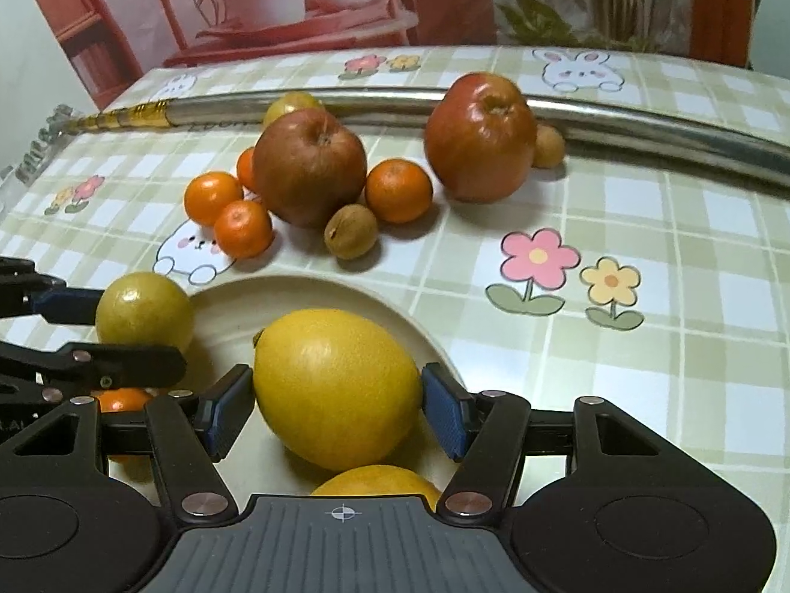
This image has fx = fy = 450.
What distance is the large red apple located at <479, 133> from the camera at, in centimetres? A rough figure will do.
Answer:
21 centimetres
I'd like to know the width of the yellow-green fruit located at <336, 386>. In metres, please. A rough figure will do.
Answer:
0.05 metres
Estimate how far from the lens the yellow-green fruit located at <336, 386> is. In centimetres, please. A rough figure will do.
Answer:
12 centimetres
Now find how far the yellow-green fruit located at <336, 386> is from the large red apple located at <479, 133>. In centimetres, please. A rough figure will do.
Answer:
15 centimetres
